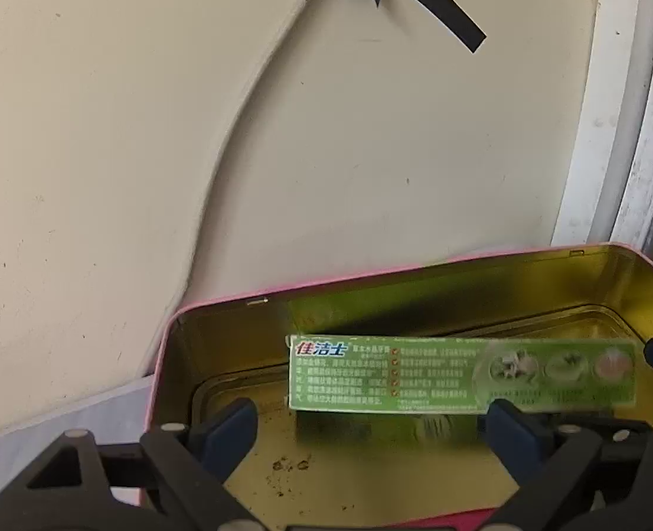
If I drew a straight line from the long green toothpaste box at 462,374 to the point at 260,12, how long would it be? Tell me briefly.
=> I get 0.217 metres.
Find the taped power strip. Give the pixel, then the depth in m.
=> I don't see a taped power strip.
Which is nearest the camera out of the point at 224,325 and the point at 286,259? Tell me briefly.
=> Should be the point at 224,325.
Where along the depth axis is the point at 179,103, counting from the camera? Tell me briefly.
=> About 0.211 metres.
